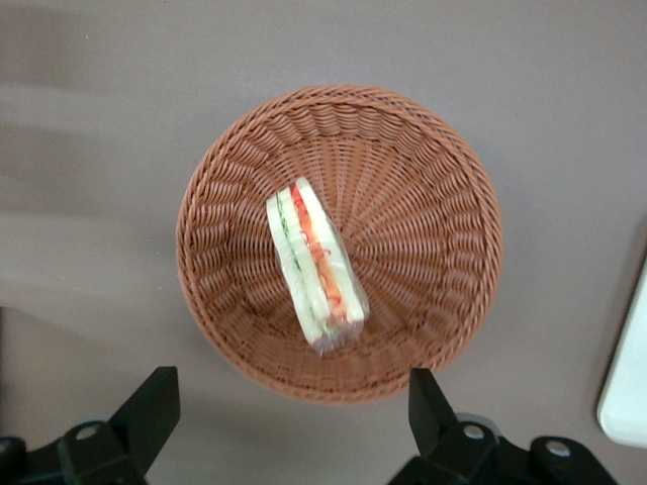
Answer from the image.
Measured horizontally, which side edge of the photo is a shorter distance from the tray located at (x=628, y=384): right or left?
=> right
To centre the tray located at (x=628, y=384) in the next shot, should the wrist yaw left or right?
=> right
